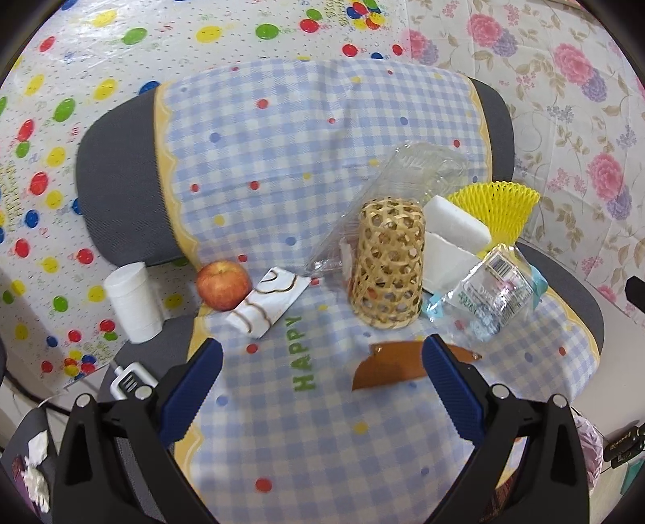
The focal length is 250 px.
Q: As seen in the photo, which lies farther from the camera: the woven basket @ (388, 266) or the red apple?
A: The red apple.
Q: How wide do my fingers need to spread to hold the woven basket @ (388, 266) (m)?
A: 0.07 m.
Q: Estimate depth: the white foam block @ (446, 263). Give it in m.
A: 0.29 m.
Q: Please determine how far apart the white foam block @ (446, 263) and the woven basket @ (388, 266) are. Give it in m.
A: 0.10 m.
